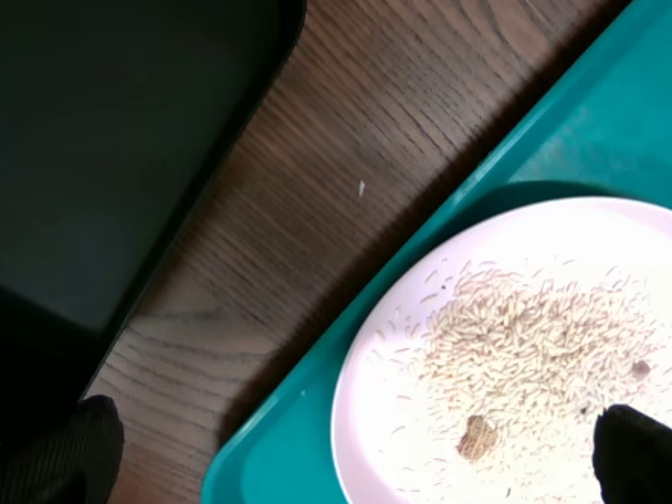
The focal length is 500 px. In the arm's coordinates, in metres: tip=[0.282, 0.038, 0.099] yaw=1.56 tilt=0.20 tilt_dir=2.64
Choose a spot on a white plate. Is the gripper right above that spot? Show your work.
White plate: pixel (628, 234)
Where the gripper would land: (333, 257)
Error right in the picture ≈ 0.115 m
Error up in the picture ≈ 0.011 m
Picture right, in the arm's axes = (cos(yaw), sin(yaw)) = (cos(1.56), sin(1.56)) = (0.011, 1.000)
Picture up, in the arm's axes = (-sin(yaw), cos(yaw)) = (-1.000, 0.011)
Move = error right · picture right + error up · picture up = 0.115 · (0.011, 1.000) + 0.011 · (-1.000, 0.011) = (-0.010, 0.115) m
New position = tip + move = (0.282, 0.038) + (-0.010, 0.115) = (0.272, 0.153) m
Length of the move = √((-0.010)² + 0.115²) = 0.115 m
Lined up (within 0.02 m)? 0.115 ≥ 0.02, so no
